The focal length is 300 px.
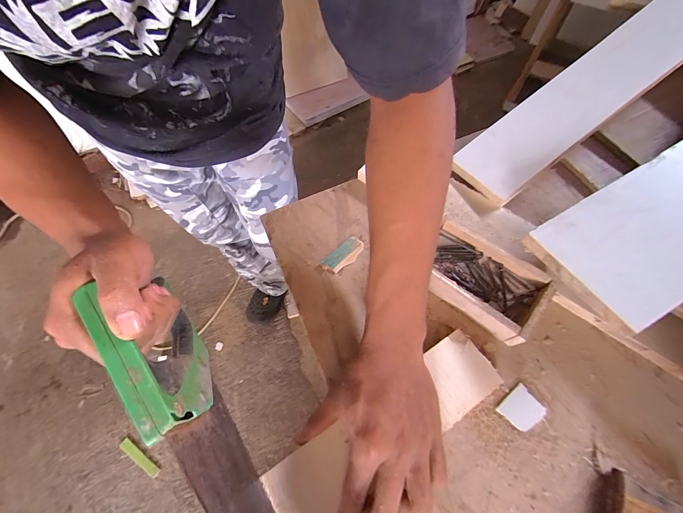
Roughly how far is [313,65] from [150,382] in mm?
1524

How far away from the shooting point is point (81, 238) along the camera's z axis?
0.838 feet

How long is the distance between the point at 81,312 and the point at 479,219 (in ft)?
1.33

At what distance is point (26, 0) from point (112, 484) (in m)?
1.17

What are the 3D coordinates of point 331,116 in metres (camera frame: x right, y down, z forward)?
(-0.047, -0.664, 1.426)

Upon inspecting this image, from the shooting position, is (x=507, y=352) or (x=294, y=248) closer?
(x=507, y=352)

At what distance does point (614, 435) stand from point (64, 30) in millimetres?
585

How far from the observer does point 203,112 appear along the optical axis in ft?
1.45

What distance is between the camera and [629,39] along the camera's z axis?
0.52 metres

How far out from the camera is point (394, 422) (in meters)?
0.24

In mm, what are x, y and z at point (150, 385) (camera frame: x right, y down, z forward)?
(-129, 87, 203)

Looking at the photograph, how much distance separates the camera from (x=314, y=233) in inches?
15.92

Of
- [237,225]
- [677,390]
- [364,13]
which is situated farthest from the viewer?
[237,225]

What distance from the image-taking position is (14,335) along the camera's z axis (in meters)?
1.11

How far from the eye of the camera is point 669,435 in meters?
0.29

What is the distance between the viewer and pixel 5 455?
92.9 centimetres

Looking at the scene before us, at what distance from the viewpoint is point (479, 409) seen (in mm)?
304

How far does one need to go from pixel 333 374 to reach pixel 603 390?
27.7cm

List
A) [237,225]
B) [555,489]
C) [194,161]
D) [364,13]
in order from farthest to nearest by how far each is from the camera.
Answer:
[237,225] > [194,161] > [555,489] > [364,13]

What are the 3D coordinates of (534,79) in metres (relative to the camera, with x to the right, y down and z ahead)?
(0.801, -0.733, 1.248)

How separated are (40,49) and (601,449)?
1.970 feet

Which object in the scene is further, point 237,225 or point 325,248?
point 237,225
